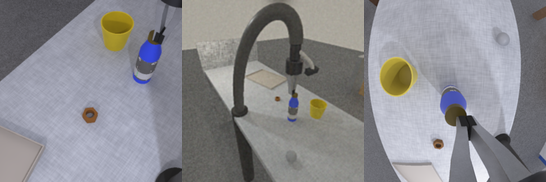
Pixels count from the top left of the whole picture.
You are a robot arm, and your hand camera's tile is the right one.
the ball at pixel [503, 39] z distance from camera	8.9 inches
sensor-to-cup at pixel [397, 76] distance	9.6 inches
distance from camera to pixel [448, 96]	6.4 inches
